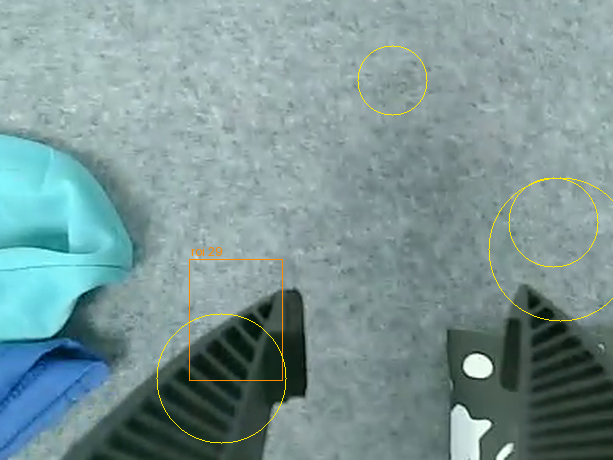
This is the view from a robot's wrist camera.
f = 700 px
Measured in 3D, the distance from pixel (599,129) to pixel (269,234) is 16.9 cm.
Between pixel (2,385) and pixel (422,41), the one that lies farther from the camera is pixel (422,41).
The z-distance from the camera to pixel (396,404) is 29.3 cm.
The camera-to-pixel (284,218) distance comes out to 31.4 cm.
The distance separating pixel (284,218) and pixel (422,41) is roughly 11.6 cm.
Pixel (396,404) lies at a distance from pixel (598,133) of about 16.4 cm.
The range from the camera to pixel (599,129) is 33.3 cm.
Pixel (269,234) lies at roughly 31.2 cm from the camera.
